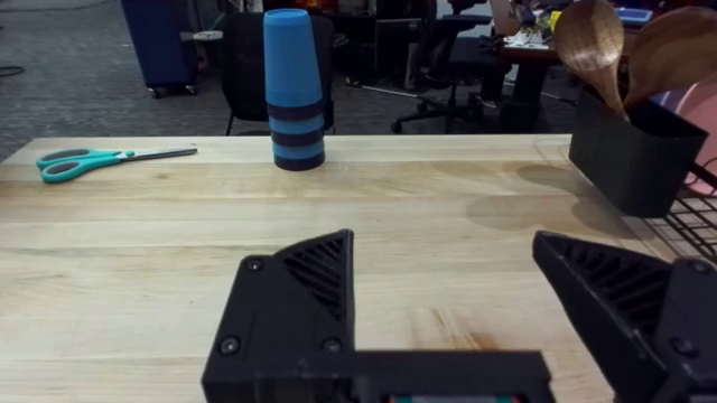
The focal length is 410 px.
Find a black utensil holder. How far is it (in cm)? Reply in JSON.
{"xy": [633, 156], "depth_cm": 40.7}
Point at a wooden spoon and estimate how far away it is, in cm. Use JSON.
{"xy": [588, 34], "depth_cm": 43.5}
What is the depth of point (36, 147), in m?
0.637
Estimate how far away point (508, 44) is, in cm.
143.0
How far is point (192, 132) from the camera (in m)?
2.724
